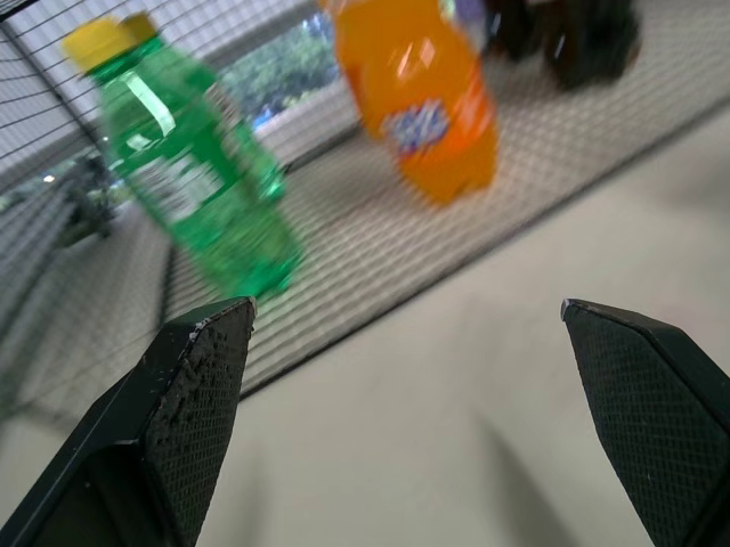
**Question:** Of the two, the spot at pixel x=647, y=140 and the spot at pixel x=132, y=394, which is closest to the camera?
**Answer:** the spot at pixel x=132, y=394

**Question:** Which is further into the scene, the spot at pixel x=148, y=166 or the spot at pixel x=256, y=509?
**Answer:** the spot at pixel x=148, y=166

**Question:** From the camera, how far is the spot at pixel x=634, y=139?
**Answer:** 232 mm

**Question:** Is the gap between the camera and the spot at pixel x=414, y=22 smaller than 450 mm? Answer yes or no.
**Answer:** yes

